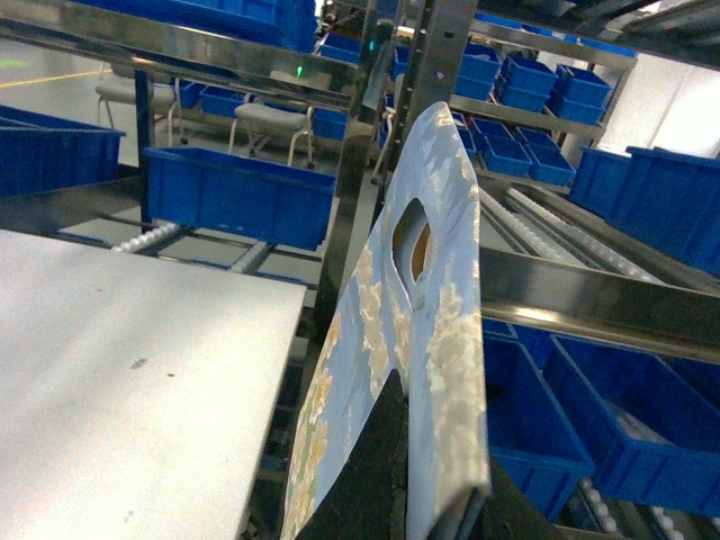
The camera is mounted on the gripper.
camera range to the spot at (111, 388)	48.8 cm
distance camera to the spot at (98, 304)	61.2 cm
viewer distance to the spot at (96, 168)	127.7 cm
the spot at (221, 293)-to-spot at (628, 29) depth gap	48.8 cm
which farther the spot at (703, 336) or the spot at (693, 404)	the spot at (693, 404)
